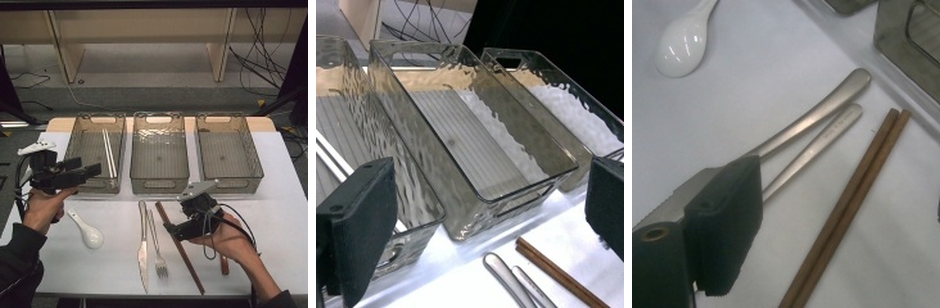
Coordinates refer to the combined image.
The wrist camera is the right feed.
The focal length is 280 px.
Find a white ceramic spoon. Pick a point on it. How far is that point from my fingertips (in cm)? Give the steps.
Where the fingertips would meet: pixel (847, 170), depth ≈ 11.2 cm
White ceramic spoon: pixel (683, 41), depth ≈ 23.1 cm
Ahead = object depth - fingertip depth = 23.1 - 11.2 = 11.9 cm
Right of the fingertips ≈ -12.8 cm
Down from the fingertips ≈ -10.0 cm
Straight-line distance = √(ahead² + right² + down²) = √(11.9² + (-12.8)² + (-10.0)²) = 20.1 cm
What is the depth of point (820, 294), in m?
0.156
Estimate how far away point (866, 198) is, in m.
0.179
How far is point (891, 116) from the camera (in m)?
0.199
